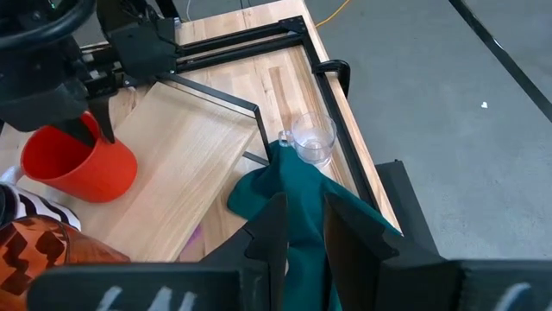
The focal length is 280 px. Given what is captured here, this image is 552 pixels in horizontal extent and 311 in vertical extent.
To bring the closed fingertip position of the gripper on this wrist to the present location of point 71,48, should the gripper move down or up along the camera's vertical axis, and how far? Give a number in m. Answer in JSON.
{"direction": "up", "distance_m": 0.105}

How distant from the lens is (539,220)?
125.9cm

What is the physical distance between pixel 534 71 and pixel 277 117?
1883mm

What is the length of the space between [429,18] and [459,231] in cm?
147.6

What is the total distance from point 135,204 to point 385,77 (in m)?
1.681

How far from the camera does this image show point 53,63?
8.51 inches

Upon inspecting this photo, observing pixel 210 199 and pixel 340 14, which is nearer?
pixel 210 199

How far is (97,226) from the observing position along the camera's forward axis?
34.7cm

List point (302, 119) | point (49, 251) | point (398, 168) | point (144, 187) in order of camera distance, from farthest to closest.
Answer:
point (398, 168) > point (302, 119) > point (144, 187) > point (49, 251)

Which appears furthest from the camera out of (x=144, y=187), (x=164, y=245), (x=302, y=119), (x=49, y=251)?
(x=302, y=119)

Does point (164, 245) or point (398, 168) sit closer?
point (164, 245)

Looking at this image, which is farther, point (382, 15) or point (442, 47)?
point (382, 15)

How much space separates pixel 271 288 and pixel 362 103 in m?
1.686

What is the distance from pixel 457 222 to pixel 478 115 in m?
0.649

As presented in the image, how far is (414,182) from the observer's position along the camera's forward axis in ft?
4.569

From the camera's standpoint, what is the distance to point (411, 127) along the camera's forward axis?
1540mm

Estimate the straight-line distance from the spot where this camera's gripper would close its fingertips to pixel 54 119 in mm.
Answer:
235

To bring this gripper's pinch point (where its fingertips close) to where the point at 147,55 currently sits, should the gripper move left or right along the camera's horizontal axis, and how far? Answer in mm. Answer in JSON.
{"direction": "left", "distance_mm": 126}

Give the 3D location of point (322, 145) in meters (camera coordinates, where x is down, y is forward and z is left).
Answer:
(-0.019, 0.536, -0.078)

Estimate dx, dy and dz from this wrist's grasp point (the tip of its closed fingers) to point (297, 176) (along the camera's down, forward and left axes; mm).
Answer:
(18, 370, -18)

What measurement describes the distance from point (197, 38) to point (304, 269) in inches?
24.69

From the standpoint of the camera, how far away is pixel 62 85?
21.1 cm

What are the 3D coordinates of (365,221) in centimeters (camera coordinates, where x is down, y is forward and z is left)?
(1.9, 7.9, -2.4)

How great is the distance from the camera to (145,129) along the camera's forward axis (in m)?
0.415

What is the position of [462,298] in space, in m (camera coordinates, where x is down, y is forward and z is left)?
(0.019, 0.037, -0.024)

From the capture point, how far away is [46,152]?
1.035 ft

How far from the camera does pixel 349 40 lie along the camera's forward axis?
1.898 meters
